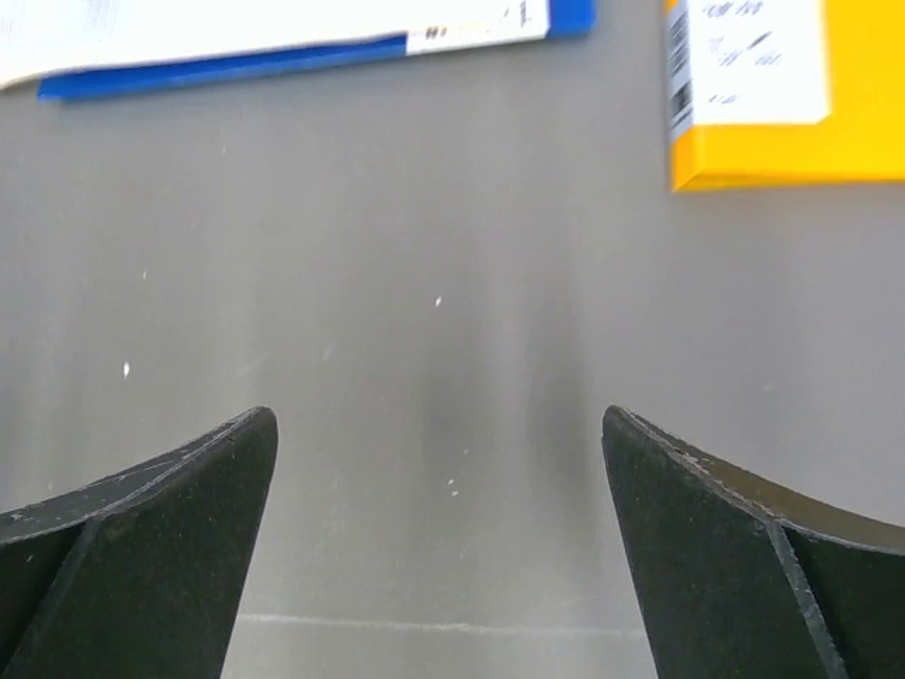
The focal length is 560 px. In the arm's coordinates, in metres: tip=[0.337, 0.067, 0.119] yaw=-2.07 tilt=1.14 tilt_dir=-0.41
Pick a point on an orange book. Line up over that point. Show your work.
Orange book: pixel (786, 88)
Where the gripper would land: (483, 449)
Error right in the image ≈ 0.141 m
Error up in the image ≈ 0.155 m
Image right, in the arm's axes = (cos(yaw), sin(yaw)) = (cos(-2.07), sin(-2.07)) = (-0.479, -0.878)
Image up, in the arm's axes = (-sin(yaw), cos(yaw)) = (0.878, -0.479)
Move = error right * image right + error up * image up = 0.141 * (-0.479, -0.878) + 0.155 * (0.878, -0.479) = (0.069, -0.198) m
Goal = tip + move = (0.337, 0.067) + (0.069, -0.198) = (0.406, -0.131) m
Length of the move = sqrt(0.069^2 + (-0.198)^2) = 0.210 m
Lined up before moving (within 0.02 m)? 0.210 >= 0.02, so no
